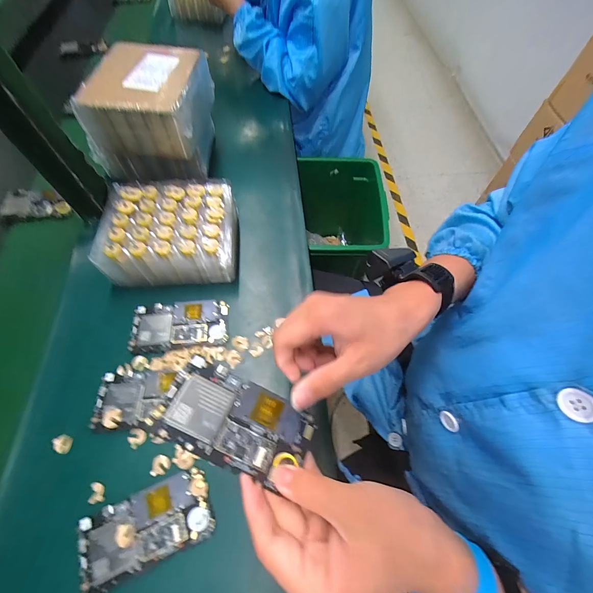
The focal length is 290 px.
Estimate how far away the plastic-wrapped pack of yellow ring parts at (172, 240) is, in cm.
42.5
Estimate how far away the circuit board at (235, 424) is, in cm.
23.5
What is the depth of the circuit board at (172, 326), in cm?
39.1
